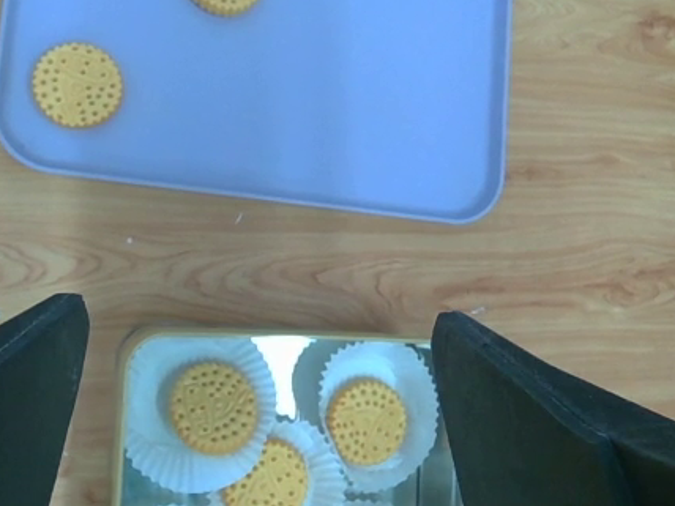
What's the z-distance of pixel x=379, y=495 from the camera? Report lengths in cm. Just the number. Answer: 40.4
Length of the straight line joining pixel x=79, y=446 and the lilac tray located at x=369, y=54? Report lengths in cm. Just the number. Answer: 28.7
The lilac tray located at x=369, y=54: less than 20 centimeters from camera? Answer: No.
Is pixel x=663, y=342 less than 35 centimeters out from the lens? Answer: No.
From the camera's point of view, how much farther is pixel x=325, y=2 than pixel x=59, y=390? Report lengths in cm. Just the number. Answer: 28.9
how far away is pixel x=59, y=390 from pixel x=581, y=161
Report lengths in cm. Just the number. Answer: 42.7
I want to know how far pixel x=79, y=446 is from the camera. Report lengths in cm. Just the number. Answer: 35.6
